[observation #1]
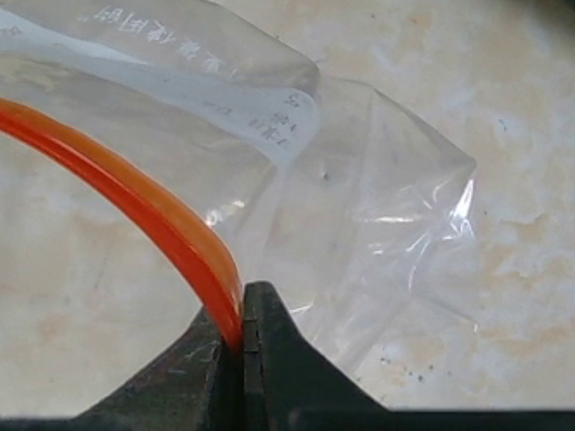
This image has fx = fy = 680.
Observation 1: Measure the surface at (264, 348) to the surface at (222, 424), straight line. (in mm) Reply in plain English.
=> The segment joining the surface at (264, 348) and the surface at (222, 424) has a length of 28 mm.
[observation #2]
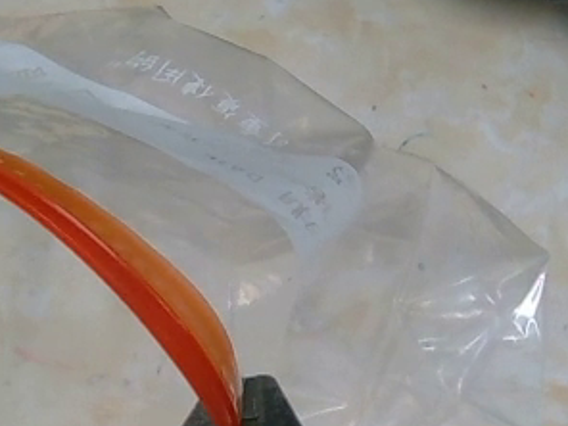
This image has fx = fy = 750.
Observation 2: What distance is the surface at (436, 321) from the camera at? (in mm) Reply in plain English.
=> The scene depth at the surface at (436, 321) is 331 mm.
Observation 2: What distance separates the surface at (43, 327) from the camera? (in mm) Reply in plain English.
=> The surface at (43, 327) appears at a camera distance of 306 mm.
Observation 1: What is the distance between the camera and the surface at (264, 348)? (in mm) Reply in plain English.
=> The surface at (264, 348) appears at a camera distance of 104 mm.
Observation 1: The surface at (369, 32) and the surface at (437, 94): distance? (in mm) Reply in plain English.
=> The direct distance between the surface at (369, 32) and the surface at (437, 94) works out to 49 mm.
